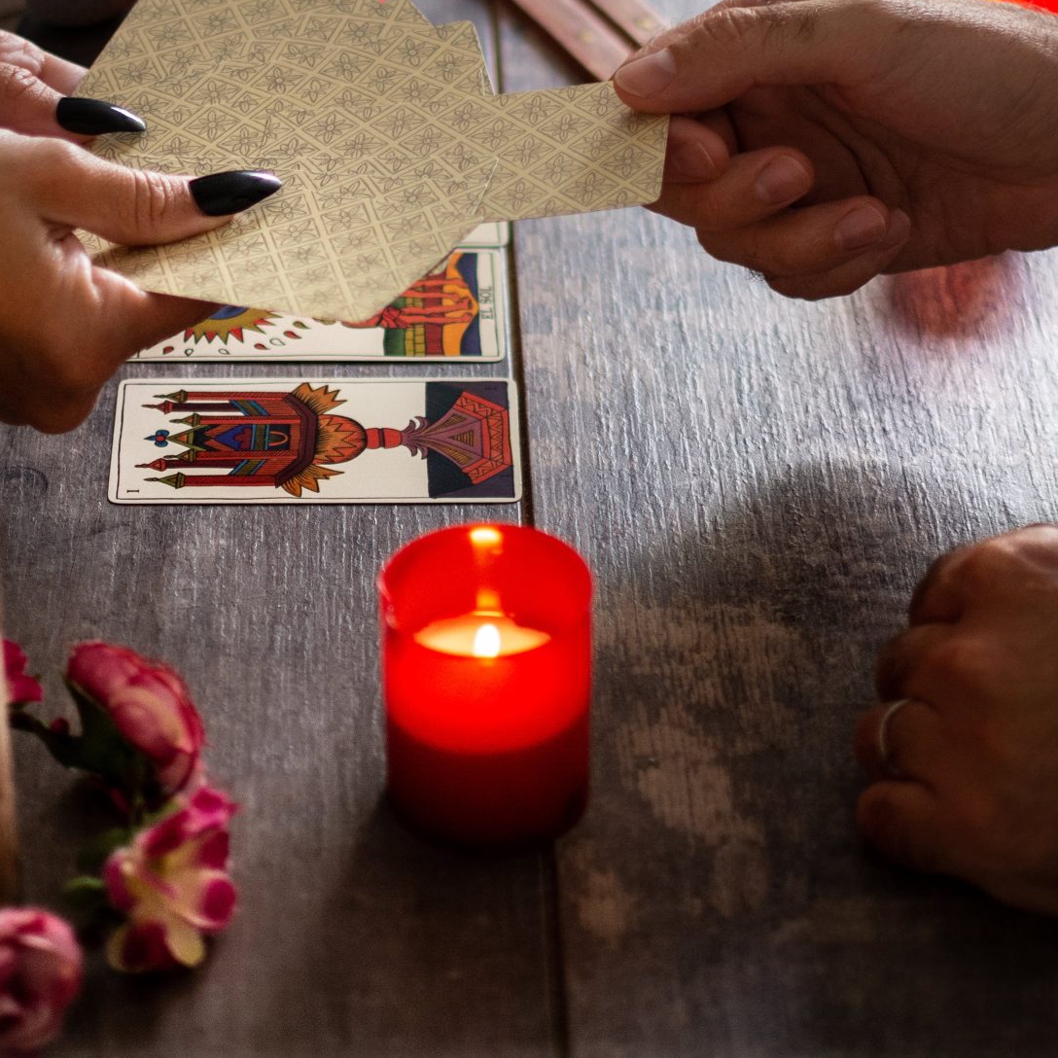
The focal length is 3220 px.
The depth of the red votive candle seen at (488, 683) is 76.9 centimetres.
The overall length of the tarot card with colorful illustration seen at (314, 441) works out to 11.5 centimetres.
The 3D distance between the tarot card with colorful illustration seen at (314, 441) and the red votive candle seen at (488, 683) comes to 16.2 centimetres.
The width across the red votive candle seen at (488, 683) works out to 5.0 centimetres.
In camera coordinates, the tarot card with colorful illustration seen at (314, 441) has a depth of 91.8 centimetres.
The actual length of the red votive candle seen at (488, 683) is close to 7.8 centimetres.
